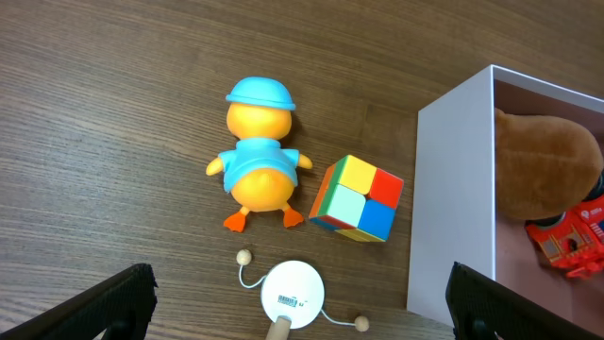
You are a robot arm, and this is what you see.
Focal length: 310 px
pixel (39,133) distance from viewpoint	22.6 centimeters
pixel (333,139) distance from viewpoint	28.5 centimeters
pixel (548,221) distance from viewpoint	28.6 centimeters
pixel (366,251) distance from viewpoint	26.9 centimeters
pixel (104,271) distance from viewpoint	21.8 centimeters
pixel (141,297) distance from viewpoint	8.8 centimeters
